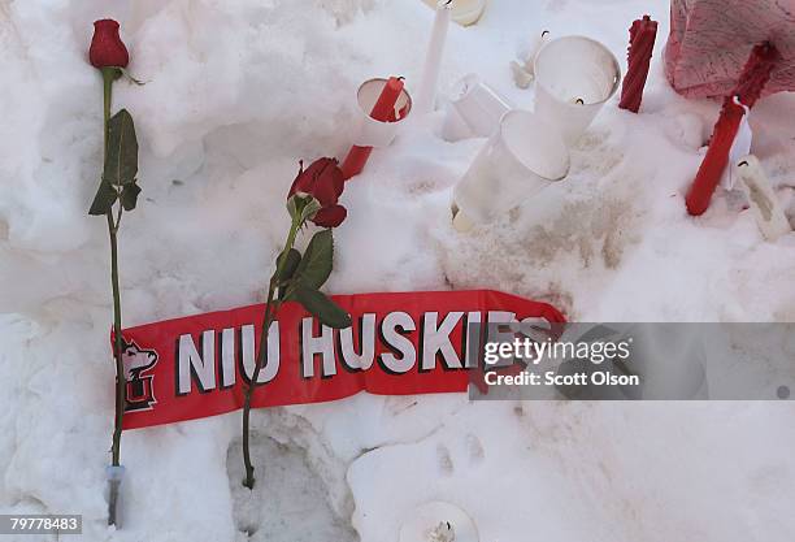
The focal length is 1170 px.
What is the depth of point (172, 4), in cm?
120.4
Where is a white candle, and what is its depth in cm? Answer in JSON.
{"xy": [761, 199], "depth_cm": 109.0}
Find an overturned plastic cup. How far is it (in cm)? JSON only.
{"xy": [509, 169], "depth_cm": 114.5}
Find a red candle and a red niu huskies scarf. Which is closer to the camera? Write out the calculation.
Red candle: at (730, 128), depth ≈ 110.6 cm
Red niu huskies scarf: at (313, 352), depth ≈ 122.8 cm
Comparison: 110.6 < 122.8
Closer: red candle
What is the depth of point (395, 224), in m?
1.260
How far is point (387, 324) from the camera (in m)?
1.224
